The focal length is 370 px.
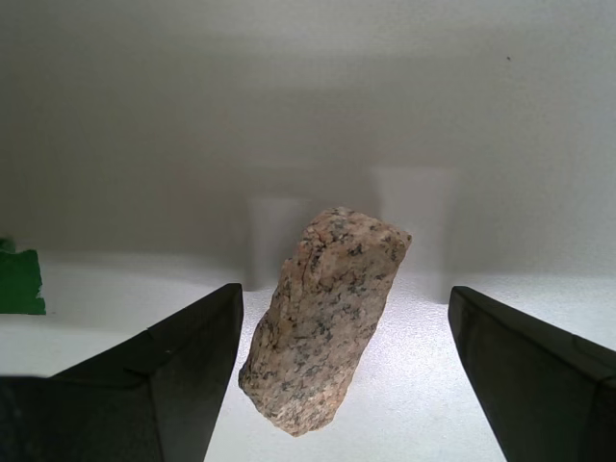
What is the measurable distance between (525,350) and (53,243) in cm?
12.9

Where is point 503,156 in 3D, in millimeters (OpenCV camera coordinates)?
(51, -20, 99)

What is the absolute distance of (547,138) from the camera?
3.81 inches

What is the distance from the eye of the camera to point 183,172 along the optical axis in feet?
0.340

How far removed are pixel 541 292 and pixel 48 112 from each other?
0.490ft

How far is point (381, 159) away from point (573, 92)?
5.0 cm

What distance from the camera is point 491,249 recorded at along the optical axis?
106 mm

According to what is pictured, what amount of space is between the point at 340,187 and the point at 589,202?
0.225 ft

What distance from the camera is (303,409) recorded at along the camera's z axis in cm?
9.4

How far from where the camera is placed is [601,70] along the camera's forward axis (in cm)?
9.2

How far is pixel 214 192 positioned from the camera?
105 mm

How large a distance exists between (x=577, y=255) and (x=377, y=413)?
3.15 inches

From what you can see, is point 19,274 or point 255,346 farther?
point 19,274

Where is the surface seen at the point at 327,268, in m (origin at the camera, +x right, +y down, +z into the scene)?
(0.003, 0.007, 0.076)

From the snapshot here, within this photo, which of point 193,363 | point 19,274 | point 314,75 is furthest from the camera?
point 19,274

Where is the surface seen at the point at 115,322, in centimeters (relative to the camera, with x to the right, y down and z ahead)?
(-6.4, 2.9, 11.8)

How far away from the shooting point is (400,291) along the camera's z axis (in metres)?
0.113

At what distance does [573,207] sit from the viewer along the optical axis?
102mm

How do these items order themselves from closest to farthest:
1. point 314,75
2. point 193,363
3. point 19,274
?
point 193,363 → point 314,75 → point 19,274

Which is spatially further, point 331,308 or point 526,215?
point 526,215

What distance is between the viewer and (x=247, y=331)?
11.9 cm

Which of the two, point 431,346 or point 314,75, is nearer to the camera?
point 314,75

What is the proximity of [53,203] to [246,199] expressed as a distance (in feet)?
0.189
